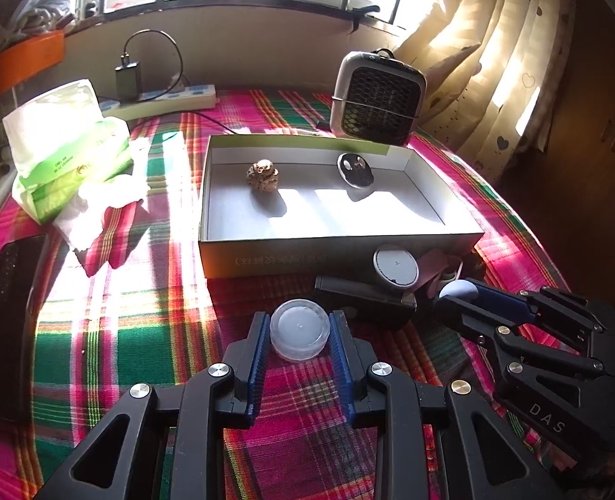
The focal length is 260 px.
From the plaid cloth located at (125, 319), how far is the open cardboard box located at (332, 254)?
5.6 in
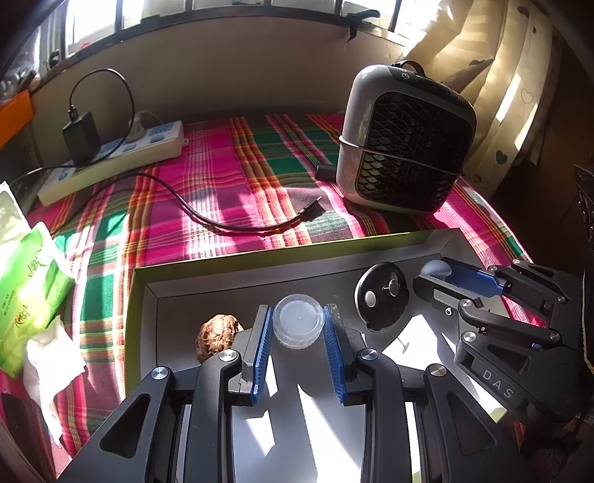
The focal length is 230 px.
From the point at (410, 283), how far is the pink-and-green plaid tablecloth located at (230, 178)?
7.6 in
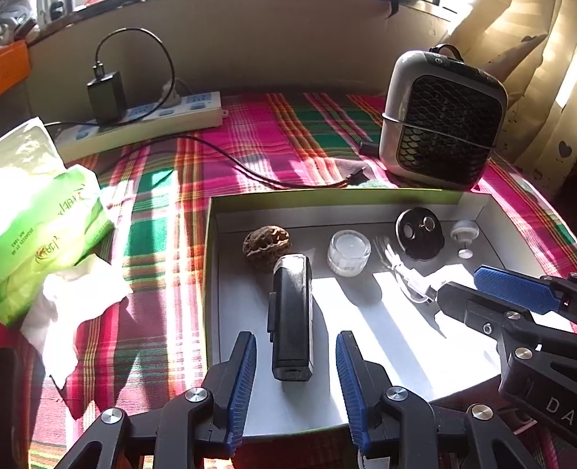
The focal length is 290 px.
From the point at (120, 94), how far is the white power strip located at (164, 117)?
3.3 in
